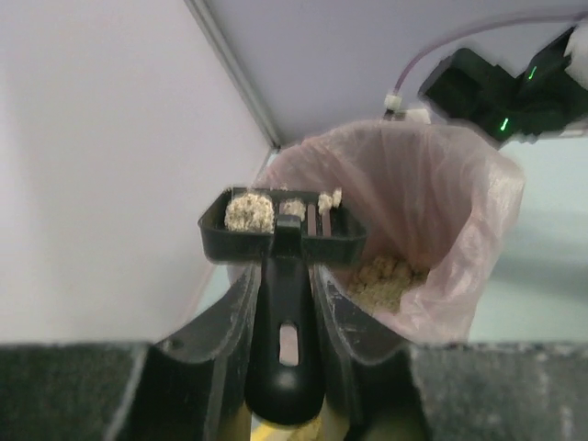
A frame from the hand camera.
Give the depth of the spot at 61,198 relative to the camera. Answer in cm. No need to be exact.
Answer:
The depth is 48 centimetres.
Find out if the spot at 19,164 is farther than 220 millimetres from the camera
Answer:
yep
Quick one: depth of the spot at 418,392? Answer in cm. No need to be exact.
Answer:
Its depth is about 3 centimetres.
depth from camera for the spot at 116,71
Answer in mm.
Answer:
545 millimetres.
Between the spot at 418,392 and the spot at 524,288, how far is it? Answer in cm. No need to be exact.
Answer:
Roughly 54 centimetres in a straight line.
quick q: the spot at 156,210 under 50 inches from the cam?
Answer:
yep
